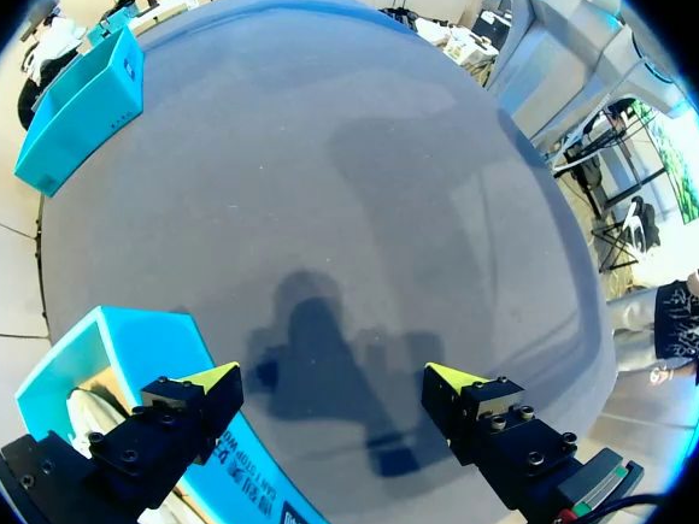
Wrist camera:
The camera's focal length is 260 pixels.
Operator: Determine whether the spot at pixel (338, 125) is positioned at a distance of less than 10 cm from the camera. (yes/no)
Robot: no
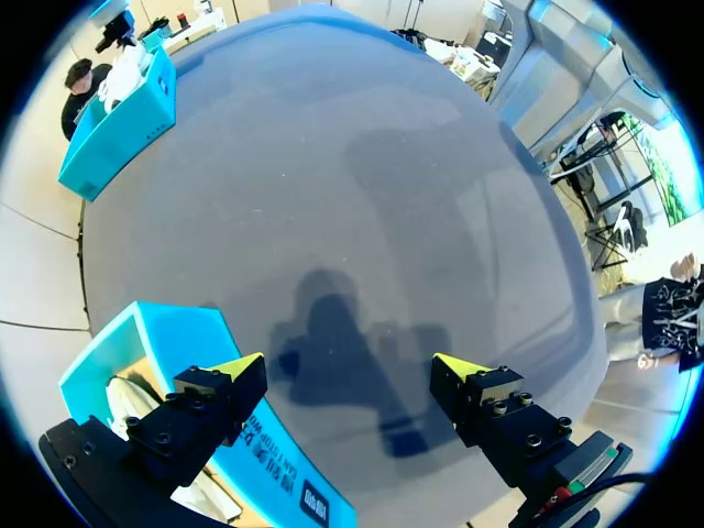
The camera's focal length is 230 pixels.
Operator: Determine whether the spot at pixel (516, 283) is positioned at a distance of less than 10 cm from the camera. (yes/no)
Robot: no
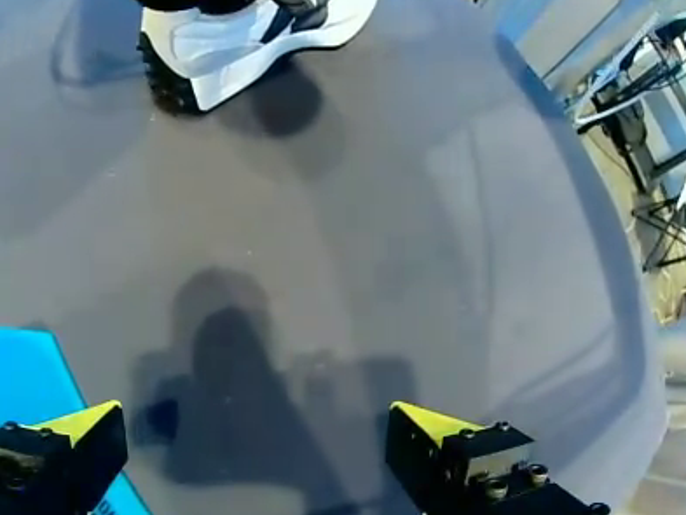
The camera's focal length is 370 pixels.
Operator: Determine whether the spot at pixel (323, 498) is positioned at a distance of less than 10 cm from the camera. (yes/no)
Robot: no
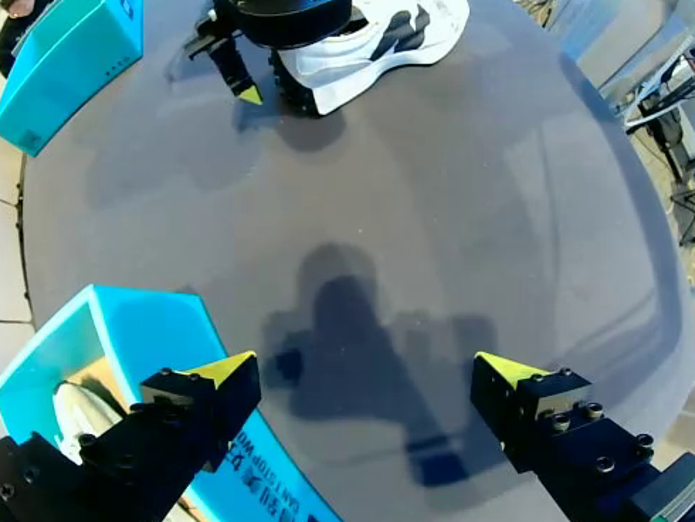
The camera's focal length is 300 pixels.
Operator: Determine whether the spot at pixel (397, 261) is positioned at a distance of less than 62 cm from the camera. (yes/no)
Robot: yes
